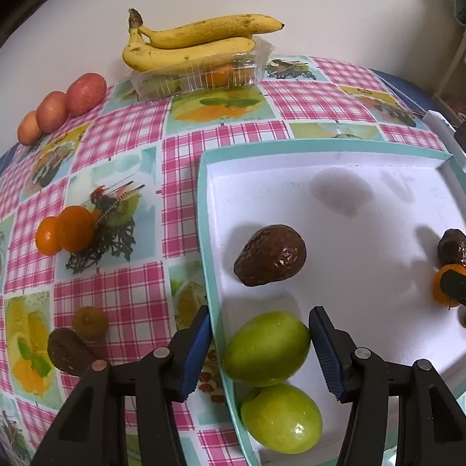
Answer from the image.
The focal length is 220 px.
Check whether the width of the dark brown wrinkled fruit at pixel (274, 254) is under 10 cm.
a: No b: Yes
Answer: b
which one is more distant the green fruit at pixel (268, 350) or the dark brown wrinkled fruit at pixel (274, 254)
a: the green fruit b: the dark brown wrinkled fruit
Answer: b
